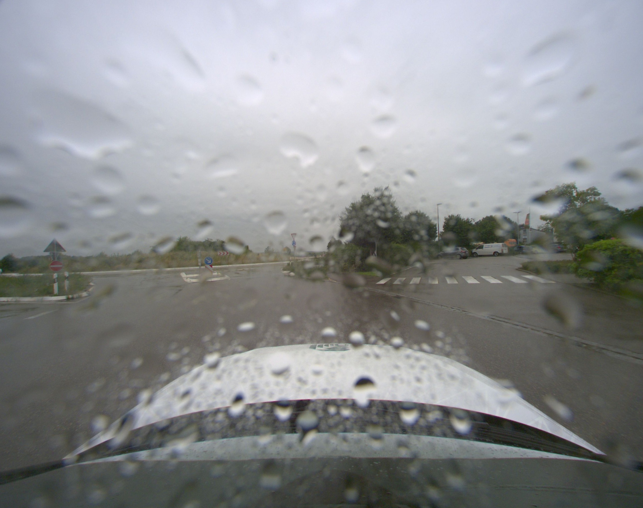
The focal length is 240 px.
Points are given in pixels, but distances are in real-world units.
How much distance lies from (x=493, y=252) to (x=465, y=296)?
116 ft

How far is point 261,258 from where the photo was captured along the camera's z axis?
41413 mm

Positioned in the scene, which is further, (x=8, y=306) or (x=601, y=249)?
(x=8, y=306)

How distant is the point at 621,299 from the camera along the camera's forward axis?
6085 mm

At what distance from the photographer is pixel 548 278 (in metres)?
9.82

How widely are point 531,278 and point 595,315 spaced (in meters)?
5.85

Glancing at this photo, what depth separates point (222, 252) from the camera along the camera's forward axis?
35.1 metres

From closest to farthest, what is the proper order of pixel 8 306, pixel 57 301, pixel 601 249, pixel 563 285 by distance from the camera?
pixel 601 249 → pixel 563 285 → pixel 57 301 → pixel 8 306

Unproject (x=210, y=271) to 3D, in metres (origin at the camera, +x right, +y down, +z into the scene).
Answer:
(-8.56, 1.39, 17.82)

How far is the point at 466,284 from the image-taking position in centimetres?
967

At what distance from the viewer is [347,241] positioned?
975 inches

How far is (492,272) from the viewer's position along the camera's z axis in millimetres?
12930

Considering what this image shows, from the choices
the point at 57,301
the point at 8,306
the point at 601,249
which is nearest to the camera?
the point at 601,249

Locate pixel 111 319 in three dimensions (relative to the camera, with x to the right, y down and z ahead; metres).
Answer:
(-6.16, 1.89, 6.91)

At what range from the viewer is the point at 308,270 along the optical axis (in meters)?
17.7

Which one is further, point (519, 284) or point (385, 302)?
point (519, 284)

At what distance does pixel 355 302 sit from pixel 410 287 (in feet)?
12.0

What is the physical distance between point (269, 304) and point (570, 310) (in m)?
7.73

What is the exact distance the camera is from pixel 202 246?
48723mm

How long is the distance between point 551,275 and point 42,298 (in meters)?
24.2

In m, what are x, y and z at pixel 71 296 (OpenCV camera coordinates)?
(-12.71, 2.17, 12.00)

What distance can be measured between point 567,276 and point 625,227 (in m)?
26.6

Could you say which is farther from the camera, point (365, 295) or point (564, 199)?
point (564, 199)
